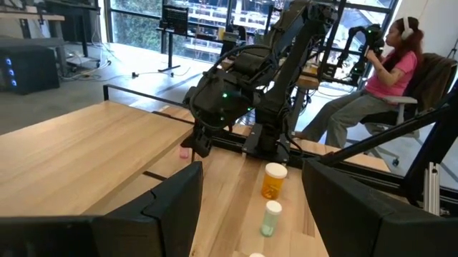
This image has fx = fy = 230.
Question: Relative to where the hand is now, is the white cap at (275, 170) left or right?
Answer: Right, I think.

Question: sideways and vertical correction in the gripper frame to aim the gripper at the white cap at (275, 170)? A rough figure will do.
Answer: Move 3 inches to the right and 7 inches down.

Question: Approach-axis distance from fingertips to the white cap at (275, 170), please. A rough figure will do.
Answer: Roughly 13 inches.

